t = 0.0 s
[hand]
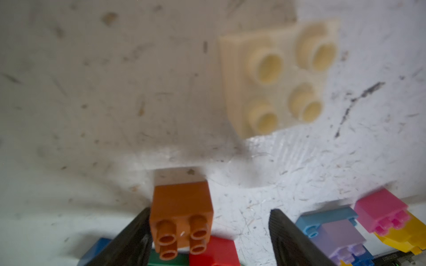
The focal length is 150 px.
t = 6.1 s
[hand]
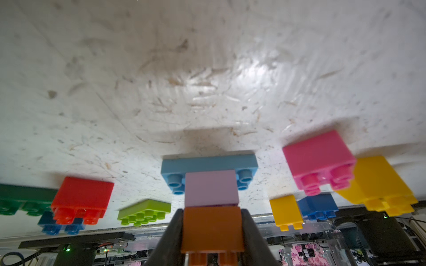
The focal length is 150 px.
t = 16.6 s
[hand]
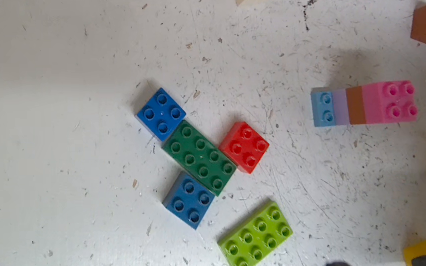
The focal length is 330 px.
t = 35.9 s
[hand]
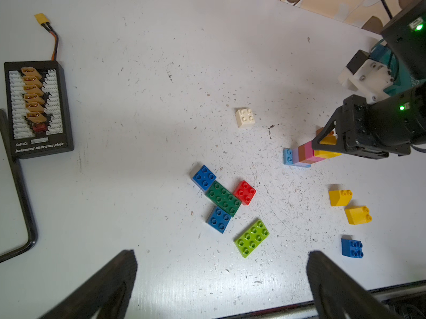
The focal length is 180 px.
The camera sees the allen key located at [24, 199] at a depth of 26.5cm.
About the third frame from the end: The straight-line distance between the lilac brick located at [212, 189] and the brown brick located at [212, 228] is 1.9cm.
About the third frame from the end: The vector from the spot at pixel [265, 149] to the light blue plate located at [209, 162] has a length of 3.7cm.
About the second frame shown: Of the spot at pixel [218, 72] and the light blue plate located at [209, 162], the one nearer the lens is the spot at pixel [218, 72].
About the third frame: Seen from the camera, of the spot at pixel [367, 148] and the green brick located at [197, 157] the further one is the spot at pixel [367, 148].
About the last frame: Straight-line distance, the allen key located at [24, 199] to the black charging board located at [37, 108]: 12.6cm.
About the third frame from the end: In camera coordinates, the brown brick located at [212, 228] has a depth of 7.4cm.
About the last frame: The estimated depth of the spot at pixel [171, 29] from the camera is 39.3cm.
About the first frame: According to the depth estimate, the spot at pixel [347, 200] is 14.7cm from the camera.
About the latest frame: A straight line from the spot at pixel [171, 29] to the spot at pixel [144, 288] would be 46.5cm long.
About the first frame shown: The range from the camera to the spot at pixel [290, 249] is 7.1cm.
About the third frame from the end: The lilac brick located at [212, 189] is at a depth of 8.6cm.
